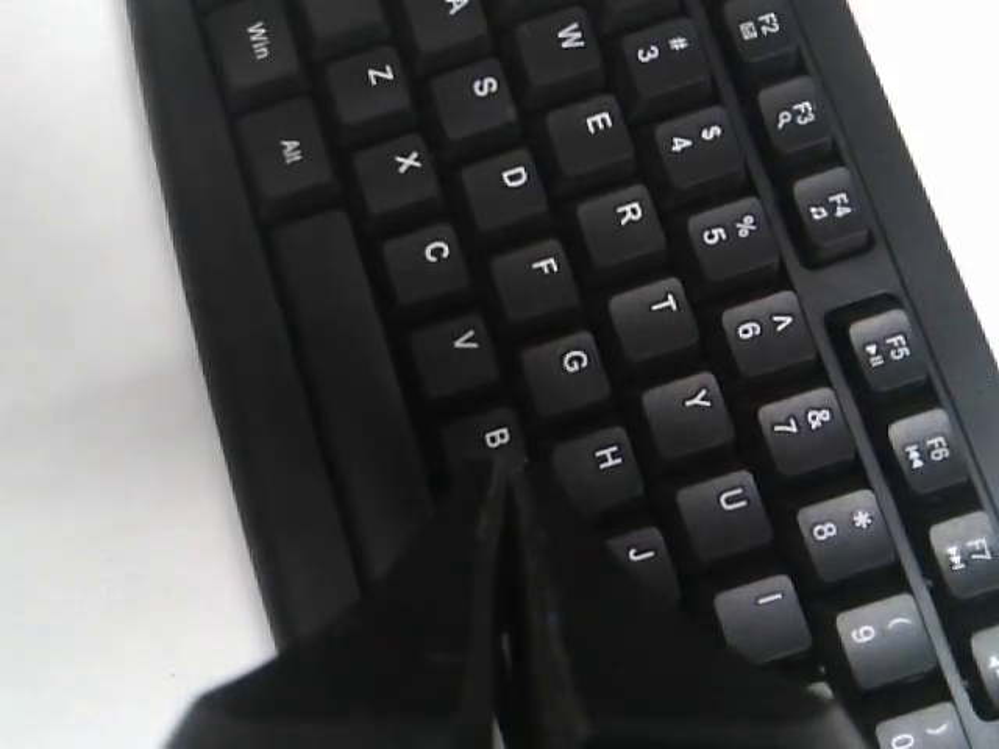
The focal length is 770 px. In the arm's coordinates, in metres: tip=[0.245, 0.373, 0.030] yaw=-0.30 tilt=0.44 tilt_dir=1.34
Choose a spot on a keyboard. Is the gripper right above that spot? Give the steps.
Keyboard: at (618, 242)
Going straight down, the gripper lands at: (508, 535)
Error right in the picture ≈ 0.021 m
Error up in the picture ≈ 0.056 m
Picture right, in the arm's axes = (cos(yaw), sin(yaw)) = (cos(-0.30), sin(-0.30)) = (0.955, -0.296)
Picture up, in the arm's axes = (-sin(yaw), cos(yaw)) = (0.296, 0.955)
Move = error right × picture right + error up × picture up = 0.021 × (0.955, -0.296) + 0.056 × (0.296, 0.955) = (0.037, 0.047) m
Goal = tip + move = (0.245, 0.373) + (0.037, 0.047) = (0.282, 0.420) m
Distance to move = √(0.037² + 0.047²) = 0.060 m
Lined up (within 0.02 m)? 0.060 ≥ 0.02, so no
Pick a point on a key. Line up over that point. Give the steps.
Key: at (765, 628)
Going straight down, the gripper lands at: (508, 535)
Error right in the picture ≈ 0.045 m
Error up in the picture ≈ -0.014 m
Picture right, in the arm's axes = (cos(yaw), sin(yaw)) = (cos(-0.30), sin(-0.30)) = (0.955, -0.296)
Picture up, in the arm's axes = (-sin(yaw), cos(yaw)) = (0.296, 0.955)
Move = error right × picture right + error up × picture up = 0.045 × (0.955, -0.296) + (-0.014) × (0.296, 0.955) = (0.039, -0.027) m
Goal = tip + move = (0.245, 0.373) + (0.039, -0.027) = (0.284, 0.346) m
Distance to move = √(0.039² + (-0.027)²) = 0.047 m
Already lined up (within 0.02 m)? 0.047 ≥ 0.02, so no
